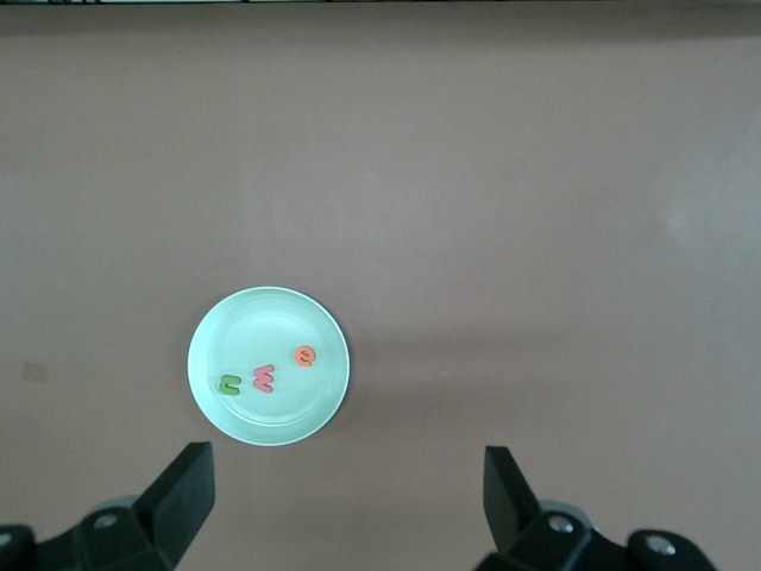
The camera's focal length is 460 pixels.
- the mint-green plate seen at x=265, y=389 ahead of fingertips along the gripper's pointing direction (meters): 0.410
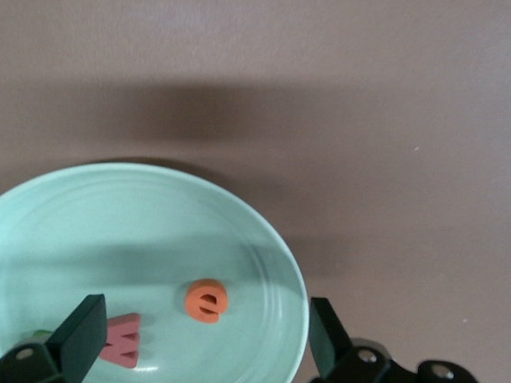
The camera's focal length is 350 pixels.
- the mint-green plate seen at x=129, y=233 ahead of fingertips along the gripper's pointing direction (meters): 0.034
